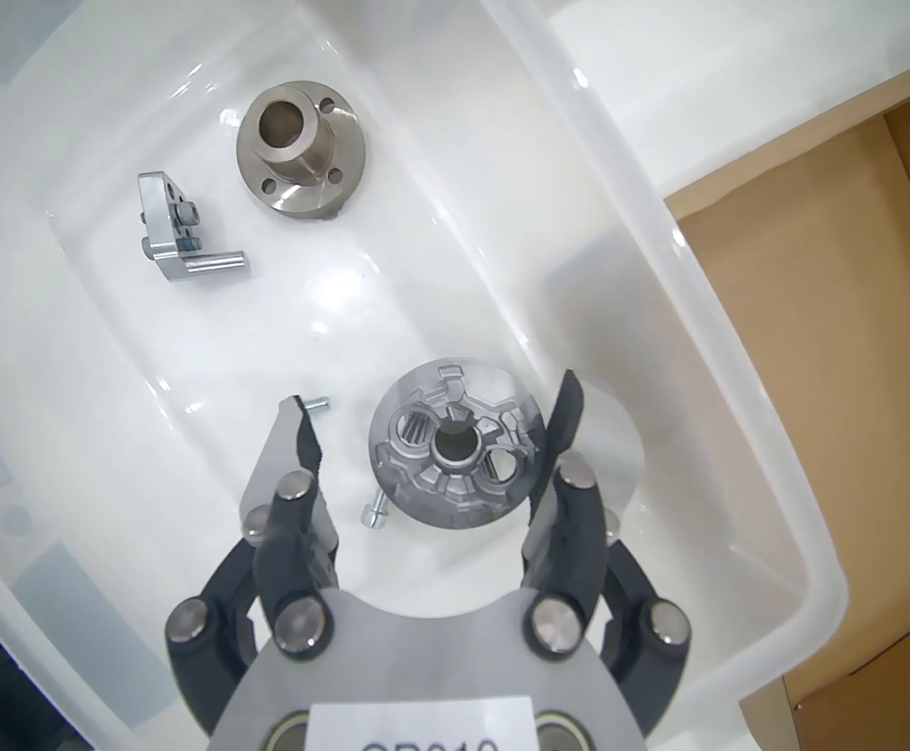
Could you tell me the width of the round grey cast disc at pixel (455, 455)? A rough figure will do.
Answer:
Approx. 6 cm
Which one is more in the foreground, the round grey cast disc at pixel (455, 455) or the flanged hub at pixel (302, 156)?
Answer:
The round grey cast disc
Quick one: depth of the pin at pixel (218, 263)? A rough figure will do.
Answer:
Approx. 15 cm
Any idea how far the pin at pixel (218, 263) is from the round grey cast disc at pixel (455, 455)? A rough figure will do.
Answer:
Approx. 14 cm
